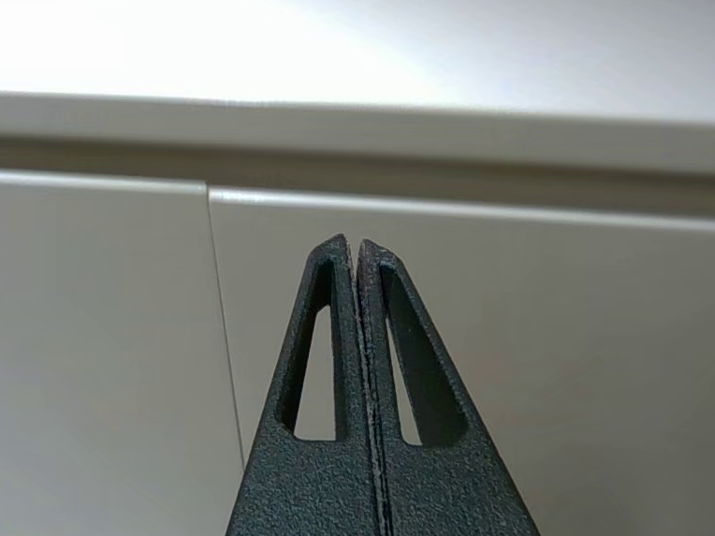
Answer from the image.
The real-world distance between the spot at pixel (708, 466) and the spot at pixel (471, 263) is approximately 22.7 centimeters.
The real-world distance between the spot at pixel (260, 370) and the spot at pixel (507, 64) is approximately 22.4 centimeters.
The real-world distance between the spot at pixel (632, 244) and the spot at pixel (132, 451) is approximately 36.6 centimeters.
